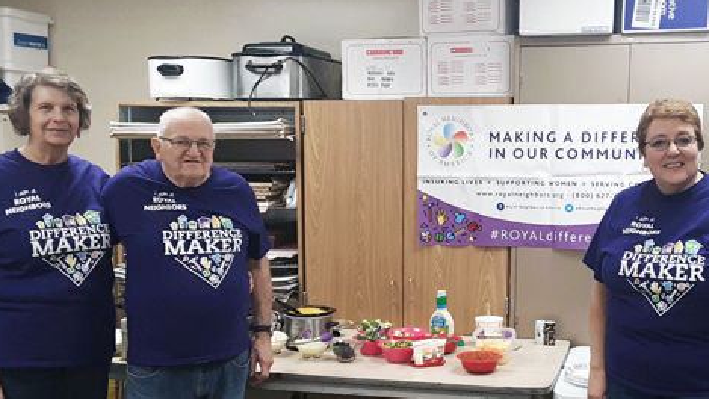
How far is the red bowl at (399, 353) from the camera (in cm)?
303.1
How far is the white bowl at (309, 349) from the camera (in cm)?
306.4
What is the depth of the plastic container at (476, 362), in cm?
285.4
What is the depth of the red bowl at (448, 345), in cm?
322.5
